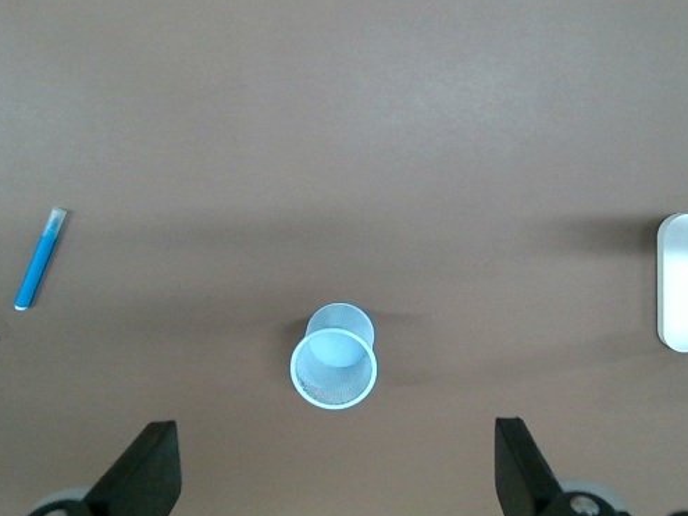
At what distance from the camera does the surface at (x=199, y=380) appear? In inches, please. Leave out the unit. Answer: 26.7
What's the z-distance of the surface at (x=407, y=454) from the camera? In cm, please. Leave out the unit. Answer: 68.5
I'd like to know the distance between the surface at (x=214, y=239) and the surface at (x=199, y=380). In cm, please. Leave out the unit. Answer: 17.7
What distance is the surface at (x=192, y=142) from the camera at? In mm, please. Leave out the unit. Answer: 619
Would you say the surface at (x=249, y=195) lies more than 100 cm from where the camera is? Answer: No.
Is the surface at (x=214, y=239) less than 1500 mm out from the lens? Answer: Yes.
